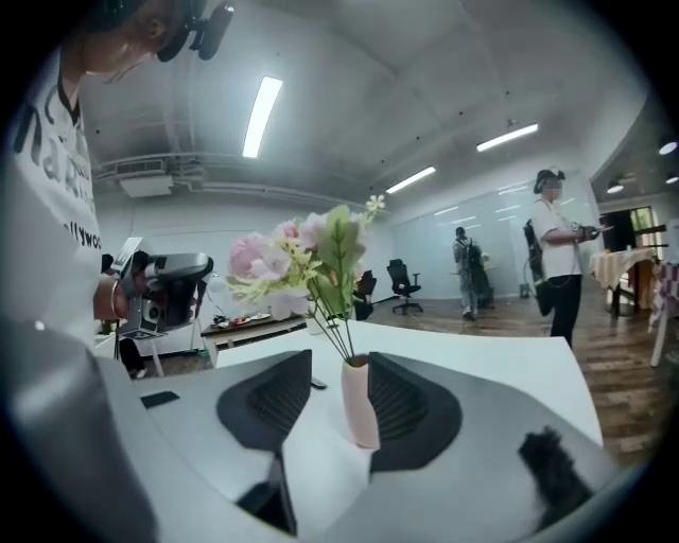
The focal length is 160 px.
In the actual world, point [475, 226] is how far from point [361, 137], in m? Digits only.
=> 3.22
What distance is point [475, 226] from the camera at, in m? Digits only.
=> 3.02
What's the camera's distance to point [361, 137], in m? Digits only.
=> 2.70
How far from the camera would you say point [439, 256] is, in m? Digits only.
=> 3.80
What distance is there between point [439, 256] and point [469, 300], in m? Digits only.
=> 1.84
Which sits in front relative to the camera, point [455, 304] or point [439, 294]?
=> point [455, 304]
Point [415, 160] — depth, in m? Digits only.
=> 3.31
Has point [469, 300] got more than 1.4 m of space between it and the camera? Return a boolean.
=> true
